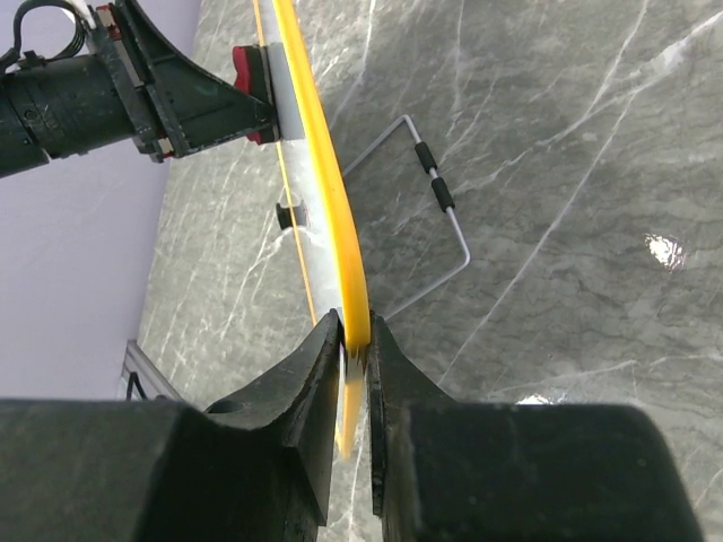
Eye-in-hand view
Q: For this image, determine the depth of the spot at [581, 88].
A: Approx. 0.275 metres
Q: Camera distance of the spot at [460, 143]?
A: Approx. 0.336 metres
Q: Camera distance of the spot at [218, 237]?
A: Approx. 0.605 metres
Q: Where along the depth axis is the spot at [15, 211], counting from the camera?
A: Approx. 0.661 metres
Q: Find which of the spot at [520, 95] and the spot at [625, 237] lies farther from the camera.
A: The spot at [520, 95]
Q: Camera distance of the spot at [61, 64]?
A: Approx. 0.270 metres
